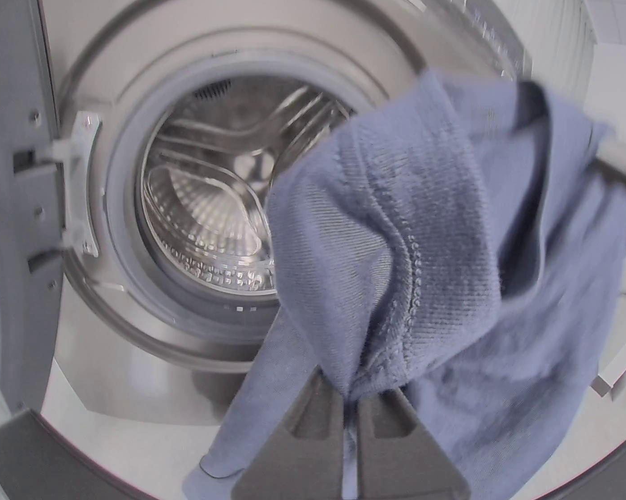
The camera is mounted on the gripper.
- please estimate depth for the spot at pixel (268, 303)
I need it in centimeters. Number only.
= 36
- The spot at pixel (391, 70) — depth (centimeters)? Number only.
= 18
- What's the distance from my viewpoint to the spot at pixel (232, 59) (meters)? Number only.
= 0.14
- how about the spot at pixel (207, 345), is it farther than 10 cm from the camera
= Yes
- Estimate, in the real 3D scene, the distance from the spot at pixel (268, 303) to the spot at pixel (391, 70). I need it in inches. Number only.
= 14
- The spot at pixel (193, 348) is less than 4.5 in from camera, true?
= No
